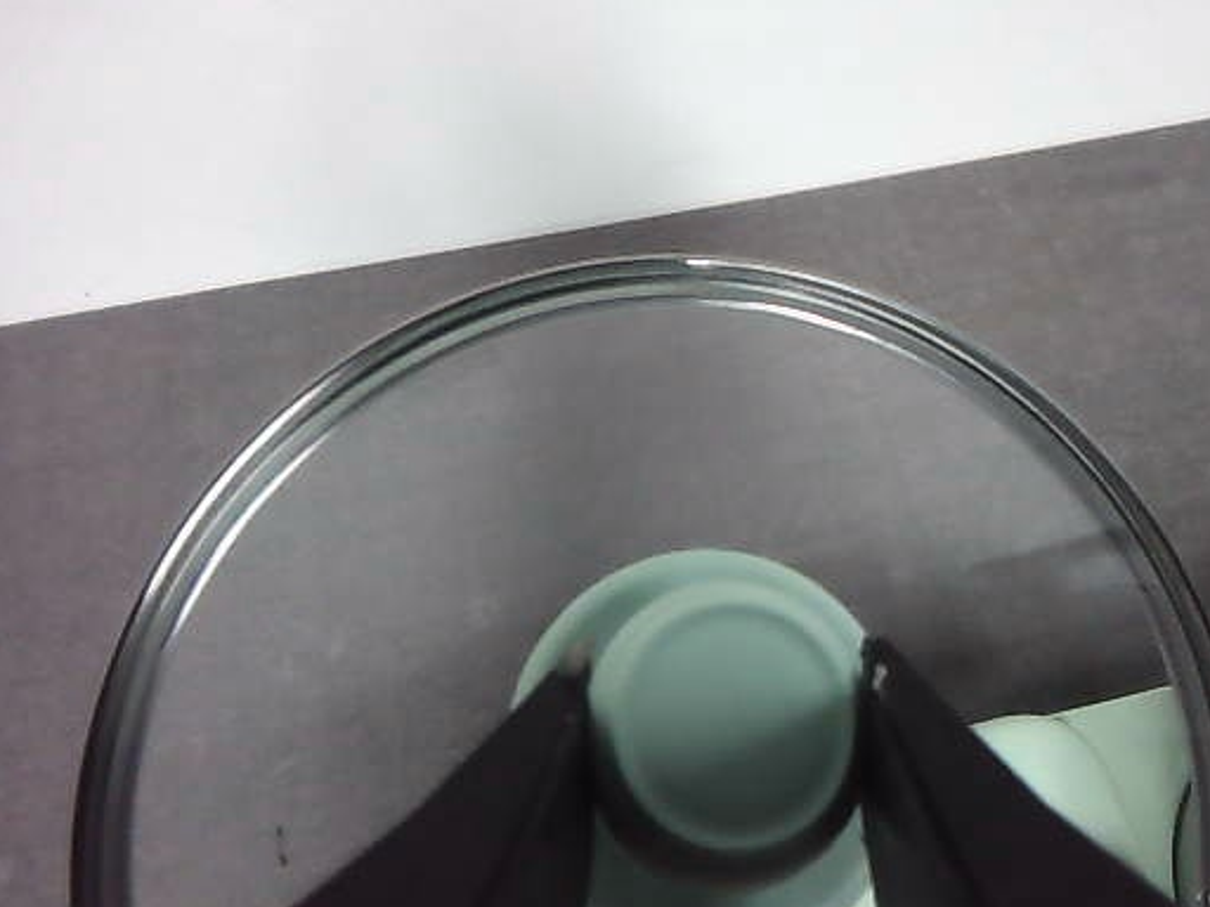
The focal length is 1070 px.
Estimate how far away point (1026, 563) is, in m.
0.487
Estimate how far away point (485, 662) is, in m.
0.475
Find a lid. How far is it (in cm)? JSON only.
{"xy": [348, 603], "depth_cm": 47.0}
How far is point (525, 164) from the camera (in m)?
0.535
